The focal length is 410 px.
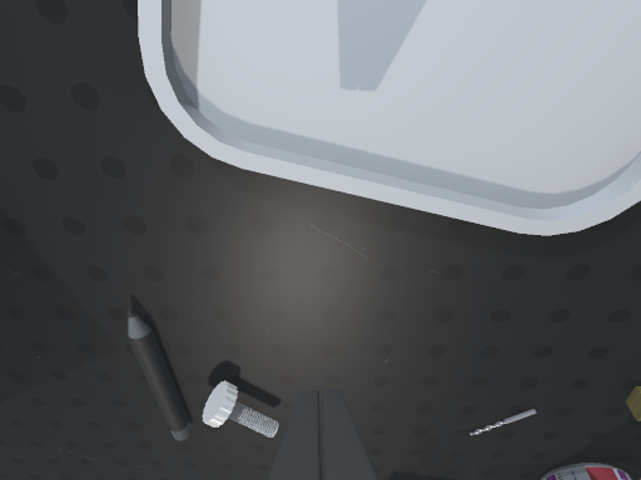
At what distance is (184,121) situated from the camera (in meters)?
0.159

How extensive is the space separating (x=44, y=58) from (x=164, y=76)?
0.176ft

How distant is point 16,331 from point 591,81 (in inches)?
13.31

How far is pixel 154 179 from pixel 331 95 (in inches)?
3.60

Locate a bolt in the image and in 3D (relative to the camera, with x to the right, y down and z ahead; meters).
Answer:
[239, 413], at (-0.055, 0.118, 0.277)

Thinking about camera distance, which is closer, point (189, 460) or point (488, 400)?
point (488, 400)

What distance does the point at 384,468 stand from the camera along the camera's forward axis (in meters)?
0.350

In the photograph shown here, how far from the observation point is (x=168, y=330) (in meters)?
0.254

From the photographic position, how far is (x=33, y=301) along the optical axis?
0.802 feet

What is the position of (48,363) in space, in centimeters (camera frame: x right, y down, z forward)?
(-18.8, 8.5, 28.1)

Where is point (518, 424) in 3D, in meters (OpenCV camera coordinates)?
(0.146, 0.136, 0.300)

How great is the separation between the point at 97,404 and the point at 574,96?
1.172ft

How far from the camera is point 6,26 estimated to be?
0.154m

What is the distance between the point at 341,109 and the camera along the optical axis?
0.163 meters

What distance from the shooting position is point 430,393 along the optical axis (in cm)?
28.1

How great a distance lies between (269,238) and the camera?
0.208 m

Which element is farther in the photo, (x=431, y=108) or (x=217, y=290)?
(x=217, y=290)
